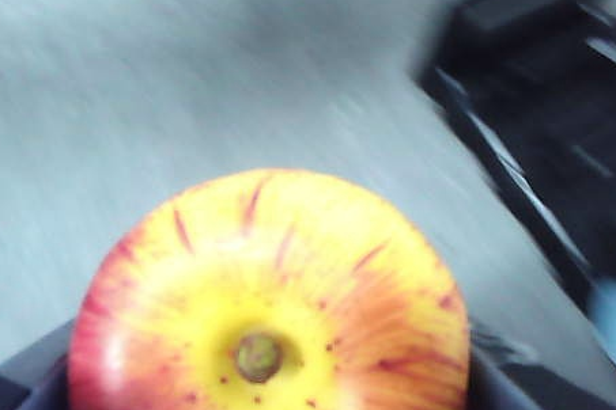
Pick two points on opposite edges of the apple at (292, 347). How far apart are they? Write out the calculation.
True size ≈ 6.5 cm
Edges: (71, 347), (468, 347)
Size in pixels = 468 - 71 = 397 px
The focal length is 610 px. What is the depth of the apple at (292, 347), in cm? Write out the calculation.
Distance = focal length · true size / size in pixels = 610 · 6.5 / 397 = 10.0 cm
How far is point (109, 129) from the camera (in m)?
0.370
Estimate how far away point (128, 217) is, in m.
0.352
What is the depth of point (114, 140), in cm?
36.8
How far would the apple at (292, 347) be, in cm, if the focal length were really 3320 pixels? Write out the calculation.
Distance = focal length · true size / size in pixels = 3320 · 6.5 / 397 = 54.4 cm
